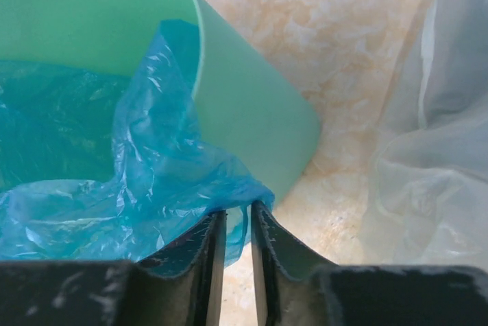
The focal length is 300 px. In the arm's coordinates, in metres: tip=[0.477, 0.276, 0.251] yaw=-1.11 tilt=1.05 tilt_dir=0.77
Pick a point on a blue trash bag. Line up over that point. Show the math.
Blue trash bag: at (73, 207)
Spot straight below the gripper: (330, 199)
Offset right in the image ≈ -0.072 m
Offset up in the image ≈ -0.002 m
Image right, in the arm's axes = (cos(yaw), sin(yaw)) = (cos(-1.11), sin(-1.11)) = (0.445, -0.896)
Image up, in the arm's axes = (-sin(yaw), cos(yaw)) = (0.896, 0.445)
Move = offset right × image right + offset up × image up = -0.072 × (0.445, -0.896) + (-0.002) × (0.896, 0.445) = (-0.034, 0.064) m
Goal = tip + move = (0.477, 0.276) + (-0.034, 0.064) = (0.443, 0.340) m
Length of the move = √((-0.034)² + 0.064²) = 0.072 m
Lined up already (within 0.02 m)? 0.072 ≥ 0.02, so no
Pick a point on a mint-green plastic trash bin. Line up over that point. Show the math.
Mint-green plastic trash bin: at (71, 31)
Spot straight below the gripper: (330, 199)
Offset right in the image ≈ -0.152 m
Offset up in the image ≈ 0.134 m
Image right, in the arm's axes = (cos(yaw), sin(yaw)) = (cos(-1.11), sin(-1.11)) = (0.445, -0.896)
Image up, in the arm's axes = (-sin(yaw), cos(yaw)) = (0.896, 0.445)
Move = offset right × image right + offset up × image up = -0.152 × (0.445, -0.896) + 0.134 × (0.896, 0.445) = (0.052, 0.196) m
Goal = tip + move = (0.477, 0.276) + (0.052, 0.196) = (0.529, 0.472) m
Length of the move = √(0.052² + 0.196²) = 0.203 m
Lined up already (within 0.02 m)? 0.203 ≥ 0.02, so no
